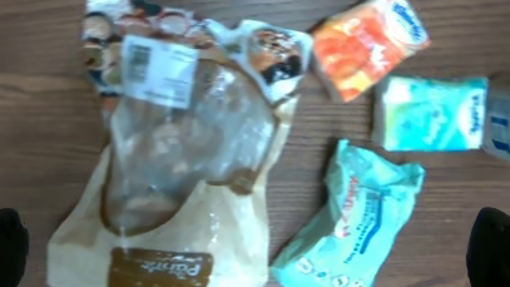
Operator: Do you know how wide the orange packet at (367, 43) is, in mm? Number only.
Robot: 51
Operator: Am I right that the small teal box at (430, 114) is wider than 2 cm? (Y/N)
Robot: Y
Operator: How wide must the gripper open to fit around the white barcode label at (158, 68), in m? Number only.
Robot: 0.046
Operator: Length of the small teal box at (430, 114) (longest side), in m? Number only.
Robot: 0.076
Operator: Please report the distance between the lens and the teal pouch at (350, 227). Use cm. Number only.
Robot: 27.5
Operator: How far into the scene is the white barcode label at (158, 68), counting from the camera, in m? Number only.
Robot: 0.257
